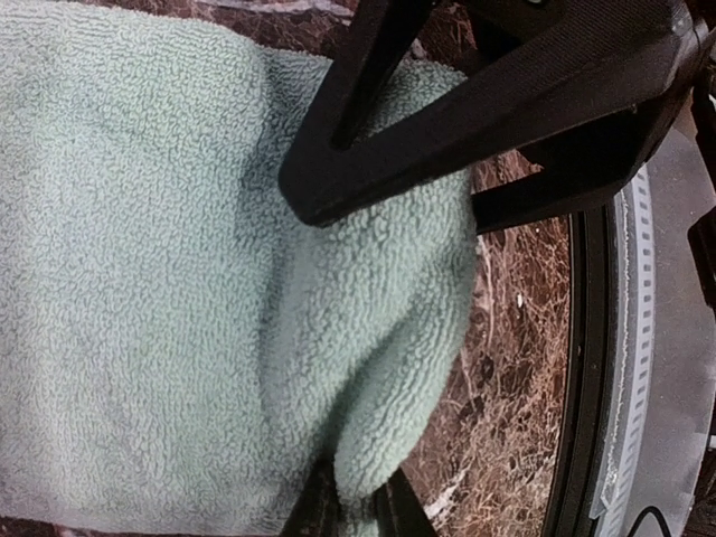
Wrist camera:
The distance between the camera and the spot at pixel x=518, y=93 comes out to 0.050m.
The spot at pixel x=312, y=26 has a depth from the camera of 0.113m.
The spot at pixel x=594, y=265 and the spot at pixel x=430, y=69 sit about 0.155m from each other.
Looking through the camera, the spot at pixel x=430, y=69 is about 0.089m away.
Along the optical axis, the spot at pixel x=594, y=265 lies beyond the spot at pixel x=165, y=331 by 0.094m.
In camera coordinates, the spot at pixel x=113, y=396 has a depth of 0.080m.
The spot at pixel x=434, y=198 lies at roughly 0.092m from the camera.
